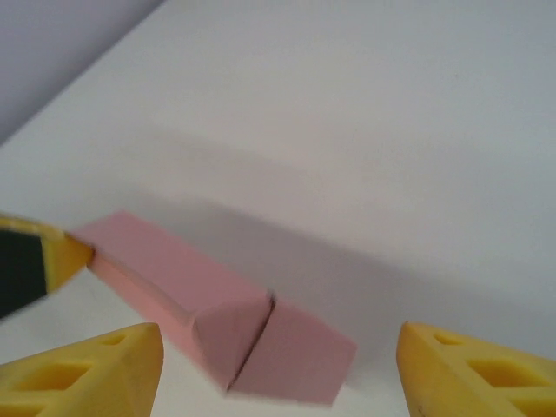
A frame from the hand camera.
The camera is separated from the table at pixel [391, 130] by 35 cm.
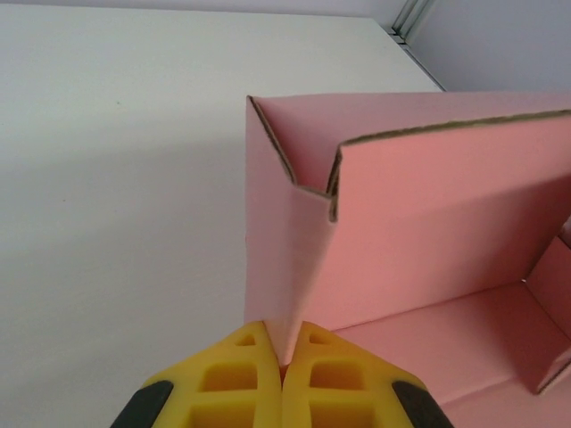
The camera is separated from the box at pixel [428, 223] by 14 cm.
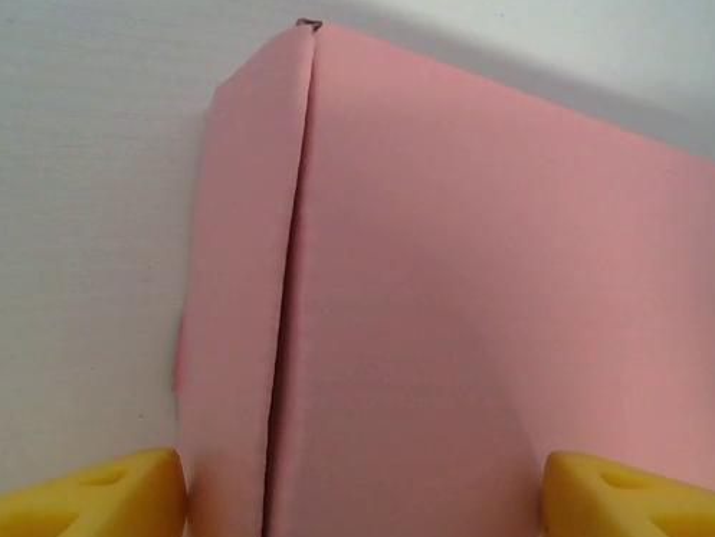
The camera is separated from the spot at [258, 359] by 8 cm.
